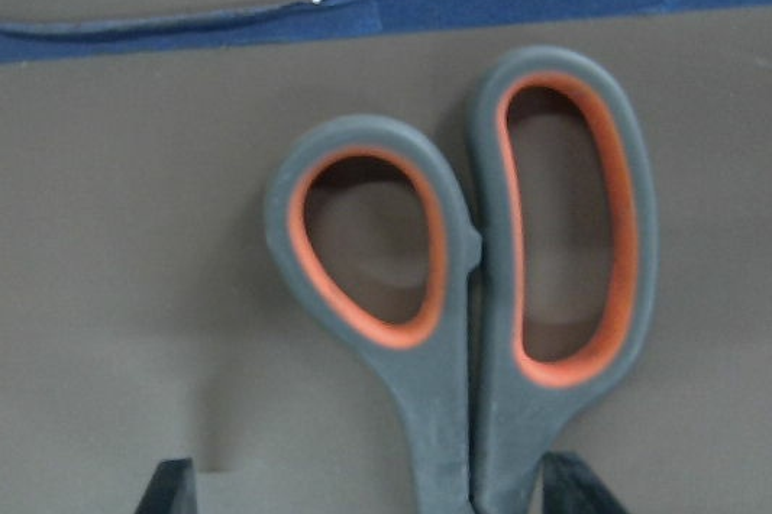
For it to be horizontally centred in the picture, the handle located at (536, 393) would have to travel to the left.
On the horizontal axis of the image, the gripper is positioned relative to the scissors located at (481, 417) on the left.
